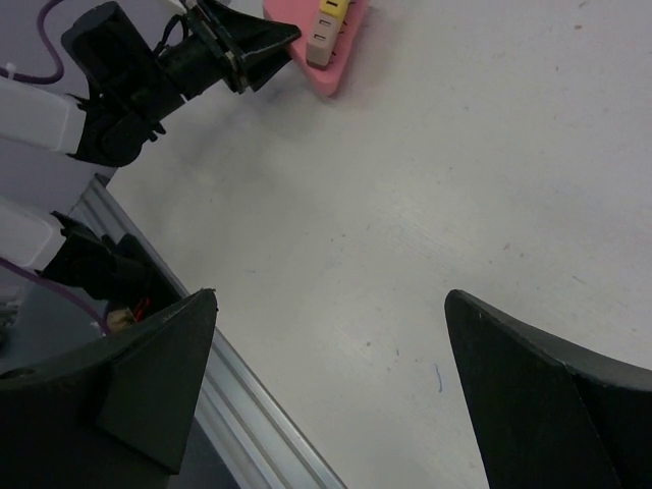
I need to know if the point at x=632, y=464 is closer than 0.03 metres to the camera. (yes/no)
no
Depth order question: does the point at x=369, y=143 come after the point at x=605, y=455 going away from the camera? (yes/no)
yes
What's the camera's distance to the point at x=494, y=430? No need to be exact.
0.10 metres
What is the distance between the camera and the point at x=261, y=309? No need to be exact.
0.48 metres
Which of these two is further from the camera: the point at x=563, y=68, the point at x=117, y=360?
the point at x=563, y=68
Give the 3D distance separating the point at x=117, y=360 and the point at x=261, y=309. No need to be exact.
0.40 metres
